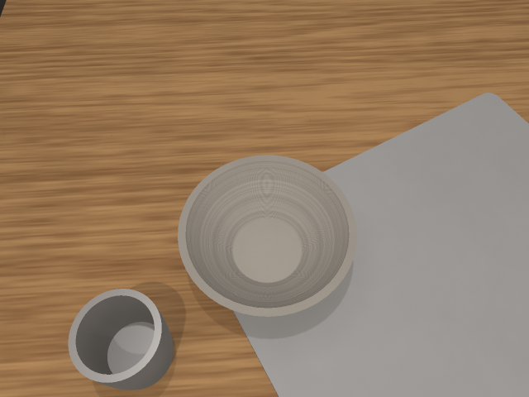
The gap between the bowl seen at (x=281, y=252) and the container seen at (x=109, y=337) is 1.0 inches.
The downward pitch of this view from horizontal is 60°.
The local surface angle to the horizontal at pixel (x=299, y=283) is 48°.
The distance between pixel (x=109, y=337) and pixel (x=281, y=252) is 4.8 inches.
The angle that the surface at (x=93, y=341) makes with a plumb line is 3°.
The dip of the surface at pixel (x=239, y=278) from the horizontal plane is 46°.
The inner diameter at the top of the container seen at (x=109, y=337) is 1.6 inches.
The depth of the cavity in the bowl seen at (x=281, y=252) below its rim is 1.3 inches.
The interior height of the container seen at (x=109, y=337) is 1.8 inches.
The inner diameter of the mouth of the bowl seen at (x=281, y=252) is 4.0 inches.
